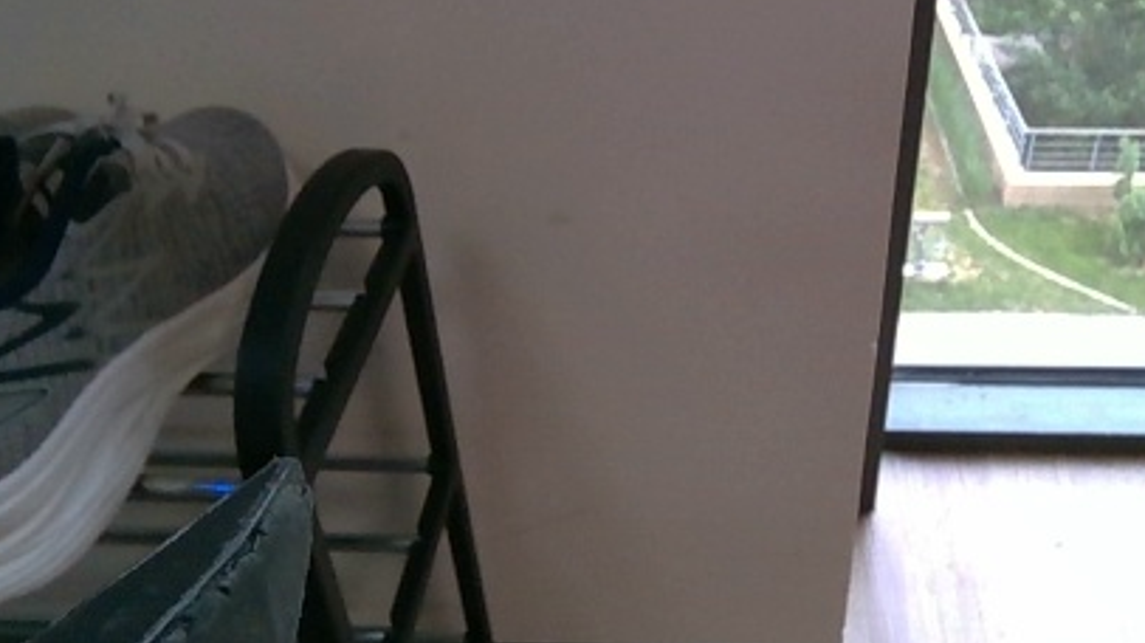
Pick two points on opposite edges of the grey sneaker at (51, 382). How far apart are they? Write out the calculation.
Physical span ~ 13.4 cm
Edges: (18, 143), (76, 556)
Span in pixels = sqrt((76 - 18)**2 + (556 - 143)**2) = 417 px
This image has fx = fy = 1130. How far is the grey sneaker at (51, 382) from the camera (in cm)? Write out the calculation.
Depth = focal length * physical span / span in pixels = 1130 * 13.4 / 417 = 36.3 cm
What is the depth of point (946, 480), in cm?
112.9
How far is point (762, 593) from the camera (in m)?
0.724
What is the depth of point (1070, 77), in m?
0.977
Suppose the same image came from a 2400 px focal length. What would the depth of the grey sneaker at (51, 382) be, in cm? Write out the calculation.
Depth = focal length * physical span / span in pixels = 2400 * 13.4 / 417 = 77.1 cm
